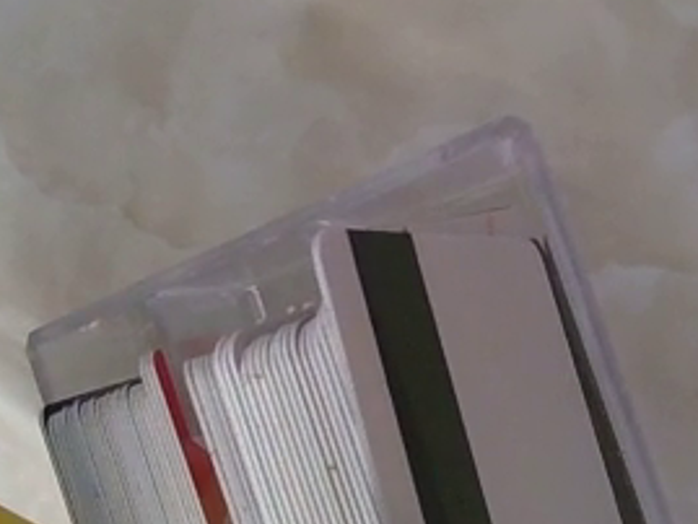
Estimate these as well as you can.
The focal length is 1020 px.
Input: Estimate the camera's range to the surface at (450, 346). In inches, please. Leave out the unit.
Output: 4.3
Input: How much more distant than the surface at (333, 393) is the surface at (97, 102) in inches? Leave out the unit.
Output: 4.0
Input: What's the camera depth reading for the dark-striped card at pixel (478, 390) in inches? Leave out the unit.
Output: 4.3
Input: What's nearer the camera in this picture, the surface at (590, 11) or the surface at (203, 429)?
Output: surface at (203, 429)
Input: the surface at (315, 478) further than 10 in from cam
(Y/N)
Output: N.
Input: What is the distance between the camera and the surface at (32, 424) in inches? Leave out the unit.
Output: 9.4
